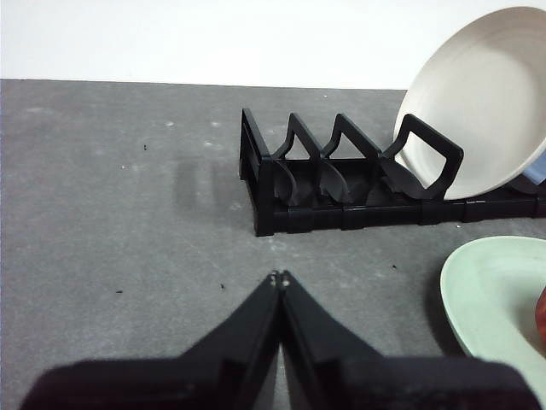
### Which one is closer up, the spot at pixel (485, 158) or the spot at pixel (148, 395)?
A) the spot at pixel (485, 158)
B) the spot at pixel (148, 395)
B) the spot at pixel (148, 395)

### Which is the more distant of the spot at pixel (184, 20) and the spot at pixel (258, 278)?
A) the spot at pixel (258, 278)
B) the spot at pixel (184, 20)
B) the spot at pixel (184, 20)

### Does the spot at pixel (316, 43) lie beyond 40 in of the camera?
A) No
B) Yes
A) No

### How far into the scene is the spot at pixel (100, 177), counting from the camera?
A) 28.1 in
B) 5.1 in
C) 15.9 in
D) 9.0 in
C) 15.9 in

